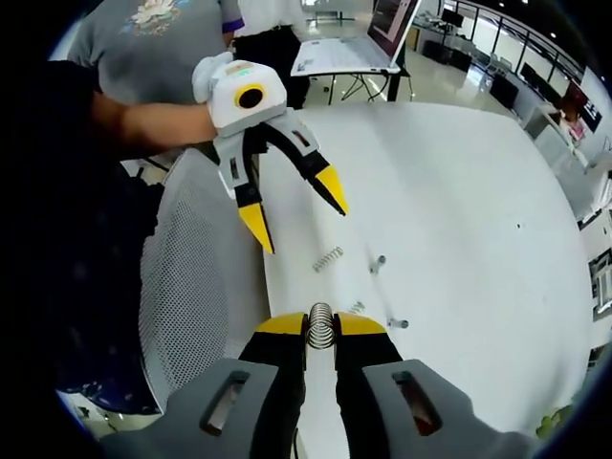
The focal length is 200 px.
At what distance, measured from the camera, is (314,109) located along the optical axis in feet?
1.695

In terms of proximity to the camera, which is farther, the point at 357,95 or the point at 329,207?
the point at 357,95

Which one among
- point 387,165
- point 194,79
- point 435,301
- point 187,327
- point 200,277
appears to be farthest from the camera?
point 387,165

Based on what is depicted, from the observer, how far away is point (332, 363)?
0.805 feet

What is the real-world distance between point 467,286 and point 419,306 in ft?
0.353

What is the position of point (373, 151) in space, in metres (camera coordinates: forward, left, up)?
(0.423, -0.134, 0.167)

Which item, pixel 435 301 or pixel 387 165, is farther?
pixel 387 165

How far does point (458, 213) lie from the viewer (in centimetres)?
33.8

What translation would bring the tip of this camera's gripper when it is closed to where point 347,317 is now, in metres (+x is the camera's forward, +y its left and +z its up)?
(-0.027, -0.014, 0.013)

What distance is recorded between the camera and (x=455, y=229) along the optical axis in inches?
12.77

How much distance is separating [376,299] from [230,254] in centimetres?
24.2

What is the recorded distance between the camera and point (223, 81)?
0.125 m

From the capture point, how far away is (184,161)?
0.772 ft

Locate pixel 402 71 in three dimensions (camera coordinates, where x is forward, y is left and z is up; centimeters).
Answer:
(37.4, -22.8, 39.9)

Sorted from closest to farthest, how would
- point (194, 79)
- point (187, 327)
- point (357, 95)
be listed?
point (194, 79), point (187, 327), point (357, 95)

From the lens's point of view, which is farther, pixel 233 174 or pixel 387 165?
pixel 387 165

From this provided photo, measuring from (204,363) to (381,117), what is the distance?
0.651 m

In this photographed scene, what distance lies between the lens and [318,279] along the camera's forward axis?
0.307 meters

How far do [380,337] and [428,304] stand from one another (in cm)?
26.0

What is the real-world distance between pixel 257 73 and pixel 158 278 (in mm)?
242

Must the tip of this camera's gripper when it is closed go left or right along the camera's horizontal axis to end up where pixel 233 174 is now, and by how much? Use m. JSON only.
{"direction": "left", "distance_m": 0.081}

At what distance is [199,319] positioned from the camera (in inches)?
8.67

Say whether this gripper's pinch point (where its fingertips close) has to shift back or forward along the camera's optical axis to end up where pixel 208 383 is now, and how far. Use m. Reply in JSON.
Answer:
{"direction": "back", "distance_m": 0.083}

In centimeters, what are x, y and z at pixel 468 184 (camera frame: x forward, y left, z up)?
(37.0, -36.4, 9.8)

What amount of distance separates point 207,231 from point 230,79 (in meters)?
0.218

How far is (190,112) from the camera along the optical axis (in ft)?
0.724

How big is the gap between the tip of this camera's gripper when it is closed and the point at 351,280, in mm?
186
